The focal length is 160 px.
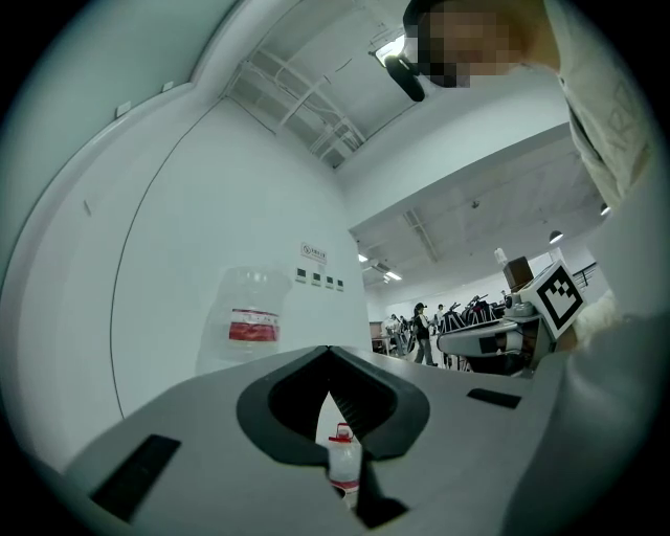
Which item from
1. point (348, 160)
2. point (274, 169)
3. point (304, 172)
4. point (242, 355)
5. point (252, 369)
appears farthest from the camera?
point (348, 160)

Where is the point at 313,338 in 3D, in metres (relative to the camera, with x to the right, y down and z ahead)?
(-0.123, 0.460, 0.949)

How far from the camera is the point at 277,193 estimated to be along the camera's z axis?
116.3 cm

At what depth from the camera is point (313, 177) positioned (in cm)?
170.4

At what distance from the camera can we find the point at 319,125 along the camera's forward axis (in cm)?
165.9

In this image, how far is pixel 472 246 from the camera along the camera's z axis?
4.252m

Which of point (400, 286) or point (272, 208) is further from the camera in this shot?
point (400, 286)

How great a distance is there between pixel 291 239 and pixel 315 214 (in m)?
0.487

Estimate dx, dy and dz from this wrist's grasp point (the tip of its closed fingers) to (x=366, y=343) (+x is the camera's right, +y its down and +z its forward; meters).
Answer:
(0.315, 0.682, 1.281)

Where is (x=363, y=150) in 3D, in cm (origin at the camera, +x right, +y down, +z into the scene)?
(47.1, -177.6, 206.3)

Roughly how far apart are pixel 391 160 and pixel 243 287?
6.887 ft

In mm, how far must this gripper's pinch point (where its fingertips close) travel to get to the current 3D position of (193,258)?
800

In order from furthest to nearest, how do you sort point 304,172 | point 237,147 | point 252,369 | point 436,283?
point 436,283 > point 304,172 > point 237,147 > point 252,369

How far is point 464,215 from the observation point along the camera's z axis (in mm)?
3289

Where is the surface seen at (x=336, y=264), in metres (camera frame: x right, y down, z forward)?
(0.034, -0.020, 1.444)

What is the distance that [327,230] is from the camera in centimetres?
152.1

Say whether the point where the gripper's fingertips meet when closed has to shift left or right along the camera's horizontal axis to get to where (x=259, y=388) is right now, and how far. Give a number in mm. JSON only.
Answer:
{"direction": "left", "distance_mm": 38}

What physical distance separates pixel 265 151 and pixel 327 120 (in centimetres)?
106.1

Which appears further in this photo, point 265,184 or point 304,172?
point 304,172

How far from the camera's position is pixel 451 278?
4636 millimetres

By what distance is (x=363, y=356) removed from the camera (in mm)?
84

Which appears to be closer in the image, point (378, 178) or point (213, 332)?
point (213, 332)

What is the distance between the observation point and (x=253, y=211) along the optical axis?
929 mm

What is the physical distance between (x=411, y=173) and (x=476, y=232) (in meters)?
4.172

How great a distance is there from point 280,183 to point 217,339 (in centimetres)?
123.8

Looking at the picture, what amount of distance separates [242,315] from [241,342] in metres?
0.089

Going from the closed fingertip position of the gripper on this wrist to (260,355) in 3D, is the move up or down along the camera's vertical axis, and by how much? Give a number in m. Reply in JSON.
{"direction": "down", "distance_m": 0.242}
